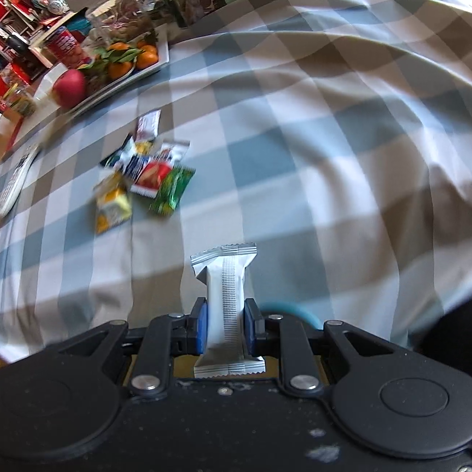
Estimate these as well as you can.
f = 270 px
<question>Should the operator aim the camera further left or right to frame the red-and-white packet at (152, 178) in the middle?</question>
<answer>Left.</answer>
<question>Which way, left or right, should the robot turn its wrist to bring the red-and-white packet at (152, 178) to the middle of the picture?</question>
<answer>Left.</answer>
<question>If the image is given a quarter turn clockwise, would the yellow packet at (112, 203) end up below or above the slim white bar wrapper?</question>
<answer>Above.</answer>
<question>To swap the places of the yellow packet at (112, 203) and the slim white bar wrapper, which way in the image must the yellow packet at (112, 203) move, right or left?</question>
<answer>Right.</answer>
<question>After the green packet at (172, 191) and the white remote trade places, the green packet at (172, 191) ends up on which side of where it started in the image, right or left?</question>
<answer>Left.</answer>
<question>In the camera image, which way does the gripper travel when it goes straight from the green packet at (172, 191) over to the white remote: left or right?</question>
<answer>Left.</answer>
